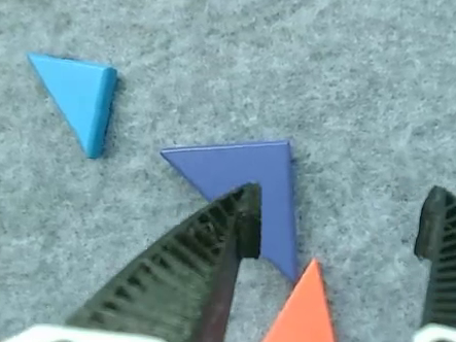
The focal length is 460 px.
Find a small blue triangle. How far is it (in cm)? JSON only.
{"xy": [80, 86], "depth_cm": 17.3}
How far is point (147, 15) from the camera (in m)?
0.183
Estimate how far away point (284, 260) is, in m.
0.157
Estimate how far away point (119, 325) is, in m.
0.079
